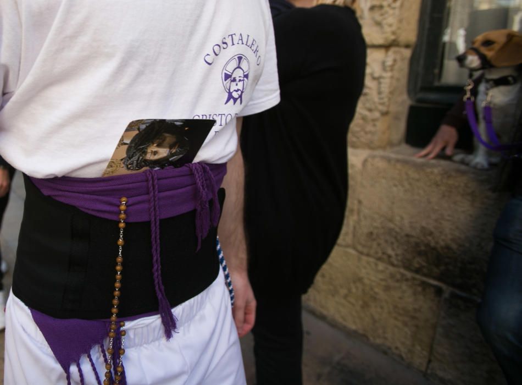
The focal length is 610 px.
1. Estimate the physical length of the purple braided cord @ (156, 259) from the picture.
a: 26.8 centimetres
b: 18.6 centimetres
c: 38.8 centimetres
a: 26.8 centimetres
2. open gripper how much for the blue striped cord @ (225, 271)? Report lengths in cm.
1.0 centimetres
